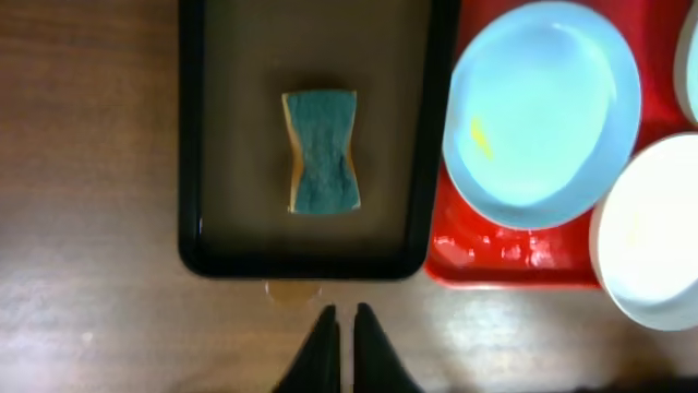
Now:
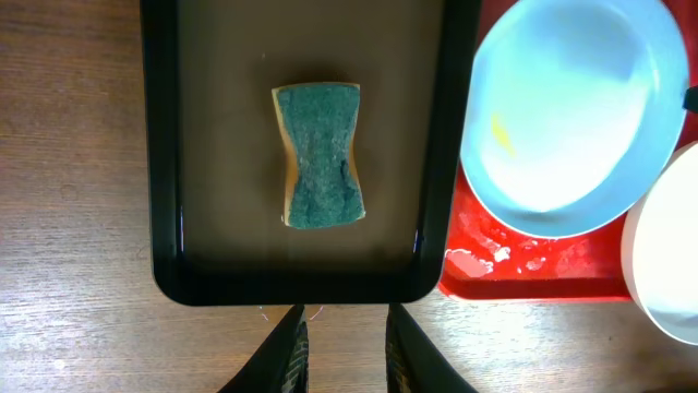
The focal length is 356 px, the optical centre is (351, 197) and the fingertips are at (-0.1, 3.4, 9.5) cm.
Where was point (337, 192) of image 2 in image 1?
[336, 183]
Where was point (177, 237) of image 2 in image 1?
[196, 221]
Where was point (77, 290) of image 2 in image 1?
[107, 269]
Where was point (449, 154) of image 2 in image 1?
[432, 150]
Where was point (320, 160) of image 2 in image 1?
[322, 155]
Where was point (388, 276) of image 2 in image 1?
[380, 260]
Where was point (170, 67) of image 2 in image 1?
[197, 75]
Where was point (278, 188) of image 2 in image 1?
[285, 180]
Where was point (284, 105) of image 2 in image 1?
[292, 108]
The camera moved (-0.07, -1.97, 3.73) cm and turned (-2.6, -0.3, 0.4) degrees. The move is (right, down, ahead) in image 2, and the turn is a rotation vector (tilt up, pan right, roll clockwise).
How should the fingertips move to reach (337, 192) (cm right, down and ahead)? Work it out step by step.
Match in image 1: (336, 183)
Lens distortion: small
With the camera's turn undone = (336, 183) rotated by (2.6, 0.3, -0.4) degrees = (338, 167)
Shift in y = 167 - 192 = -25 px
Pixels from centre = 167 - 197 = -30 px
Depth = (focal length * move down - pixels from centre * move ahead) / shift = (356 * (-1.97) - (-30) * 3.73) / (-25) = (-701.32 - (-111.9)) / (-25) = -589.42 / (-25) = 23.6 cm
Right of the camera = (x - centre x) * depth / focal length = (337 - 351) * 23.6 / 356 = -0.9 cm
Down from the camera = (y - centre y) * depth / focal length = (192 - 197) * 23.6 / 356 = -0.3 cm
Offset = (right, down, depth) - fingertips = (-0.9, -0.3, 23.6) - (-0.1, 3.4, 9.5) = (-0.8, -3.7, 14.1) cm
Between the fingers? no
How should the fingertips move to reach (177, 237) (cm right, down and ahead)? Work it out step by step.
Match in image 1: (196, 221)
Lens distortion: small
With the camera's turn undone = (196, 221) rotated by (2.6, 0.3, -0.4) degrees = (199, 206)
Shift in y = 206 - 237 = -31 px
Pixels from centre = 206 - 197 = 9 px
Depth = (focal length * move down - pixels from centre * move ahead) / shift = (356 * (-1.97) - 9 * 3.73) / (-31) = (-701.32 - 33.57) / (-31) = -734.89 / (-31) = 23.7 cm
Right of the camera = (x - centre x) * depth / focal length = (177 - 351) * 23.7 / 356 = -11.6 cm
Down from the camera = (y - centre y) * depth / focal length = (237 - 197) * 23.7 / 356 = 2.7 cm
Offset = (right, down, depth) - fingertips = (-11.6, 2.7, 23.7) - (-0.1, 3.4, 9.5) = (-11.5, -0.7, 14.2) cm
Between the fingers? no
